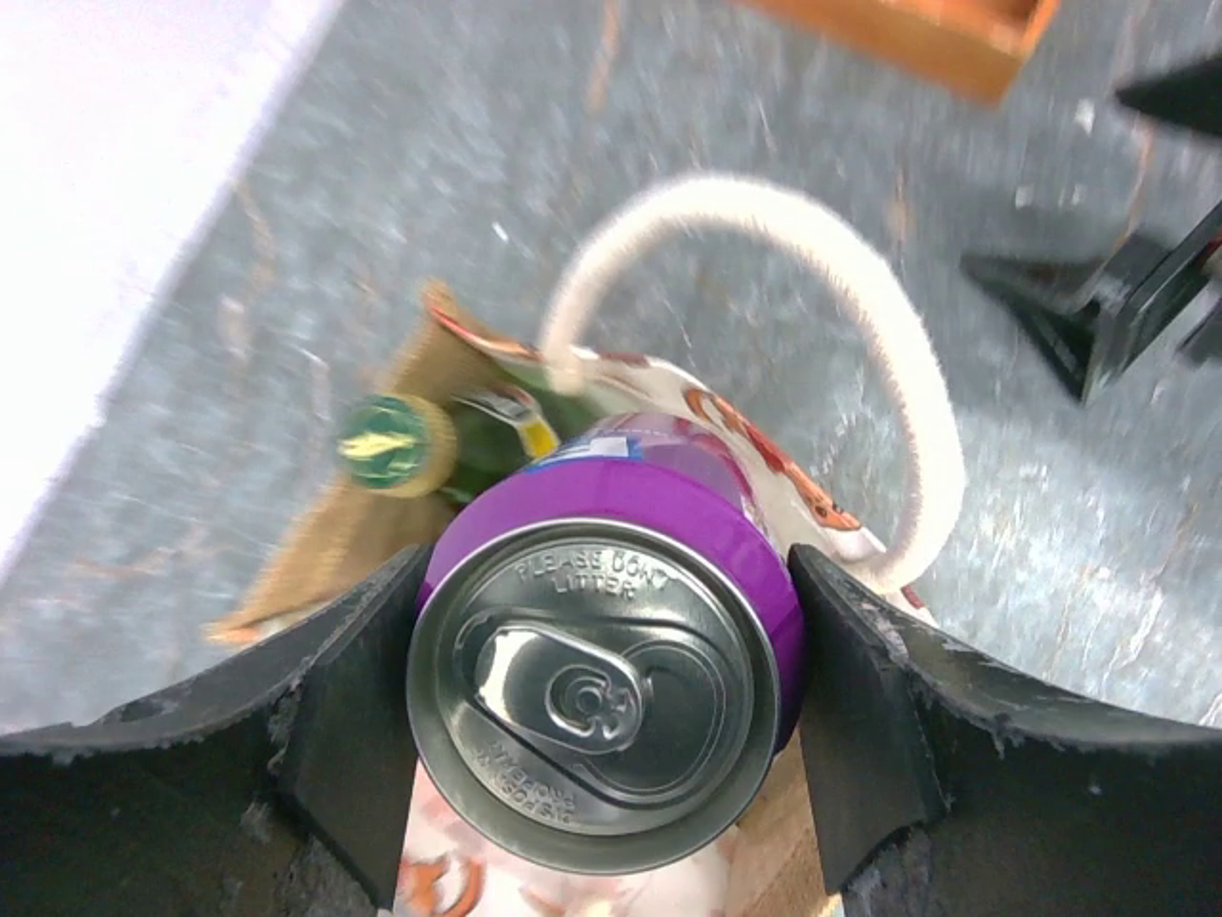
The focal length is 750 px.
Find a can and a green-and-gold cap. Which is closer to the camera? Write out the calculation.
Can: at (604, 660), depth ≈ 10.3 cm
Green-and-gold cap: at (396, 447), depth ≈ 19.7 cm
Compare the depths: 10.3 < 19.7
Closer to the camera: can
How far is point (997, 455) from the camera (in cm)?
34.5
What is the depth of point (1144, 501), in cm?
33.2
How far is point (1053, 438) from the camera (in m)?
0.340
